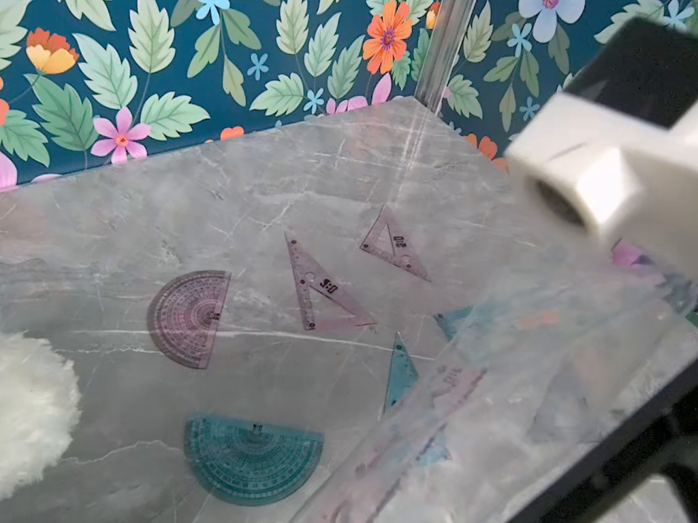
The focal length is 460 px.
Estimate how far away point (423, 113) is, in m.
0.680
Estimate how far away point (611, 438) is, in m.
0.077
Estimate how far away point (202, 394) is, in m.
0.347
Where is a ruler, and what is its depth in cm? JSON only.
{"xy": [314, 279], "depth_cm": 44.2}
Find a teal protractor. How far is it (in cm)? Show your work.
Location: (250, 460)
Edge pixels: (185, 452), (311, 474)
Size in the image = √((311 − 185)² + (474 − 452)²) = 128 px
Real size ≈ 8.9 cm
Distance from the camera = focal length × real size ÷ size in the image = 460 × 8.9 ÷ 128 = 32.0 cm
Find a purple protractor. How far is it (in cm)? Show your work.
Location: (186, 304)
Edge pixels: (150, 306), (218, 322)
Size in the image = √((218 − 150)² + (322 − 306)²) = 70 px
Real size ≈ 5.7 cm
Distance from the camera = focal length × real size ÷ size in the image = 460 × 5.7 ÷ 70 = 37.5 cm
